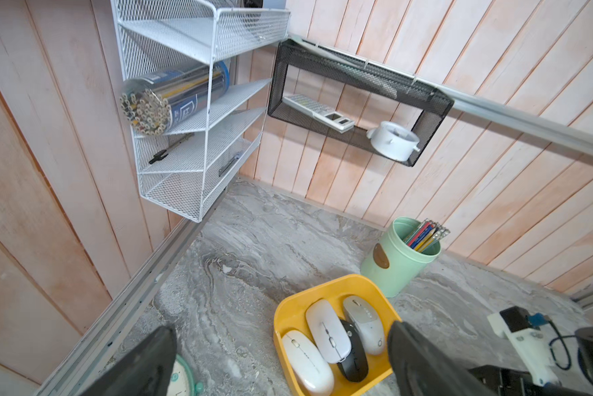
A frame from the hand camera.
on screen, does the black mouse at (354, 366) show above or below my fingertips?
Below.
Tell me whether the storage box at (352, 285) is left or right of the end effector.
Right.
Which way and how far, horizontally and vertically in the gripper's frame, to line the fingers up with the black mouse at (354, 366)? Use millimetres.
124 millimetres right, 323 millimetres down.
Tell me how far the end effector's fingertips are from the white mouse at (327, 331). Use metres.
0.356 metres.
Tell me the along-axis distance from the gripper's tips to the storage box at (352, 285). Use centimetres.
29.4 centimetres.
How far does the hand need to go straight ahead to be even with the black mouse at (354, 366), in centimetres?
16.6 centimetres.
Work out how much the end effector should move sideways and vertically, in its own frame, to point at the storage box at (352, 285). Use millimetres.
149 millimetres right, 276 millimetres down.
